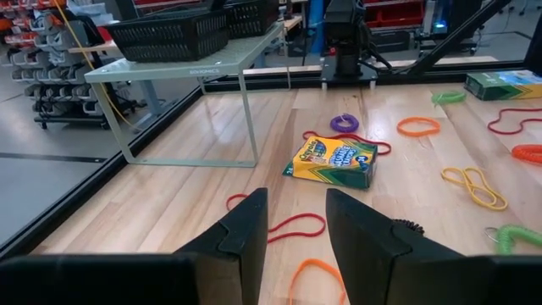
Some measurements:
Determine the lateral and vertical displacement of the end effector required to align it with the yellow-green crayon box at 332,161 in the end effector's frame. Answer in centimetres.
right 6.6 cm, down 7.4 cm
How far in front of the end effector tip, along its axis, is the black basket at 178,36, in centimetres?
about 28.2 cm
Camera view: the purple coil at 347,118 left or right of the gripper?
right
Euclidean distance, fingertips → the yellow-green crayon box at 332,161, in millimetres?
about 255 mm
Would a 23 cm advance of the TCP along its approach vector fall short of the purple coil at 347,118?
yes
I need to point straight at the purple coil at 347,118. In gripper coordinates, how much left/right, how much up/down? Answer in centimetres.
right 12.1 cm, down 5.0 cm
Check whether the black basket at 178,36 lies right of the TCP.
no
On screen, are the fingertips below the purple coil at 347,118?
yes
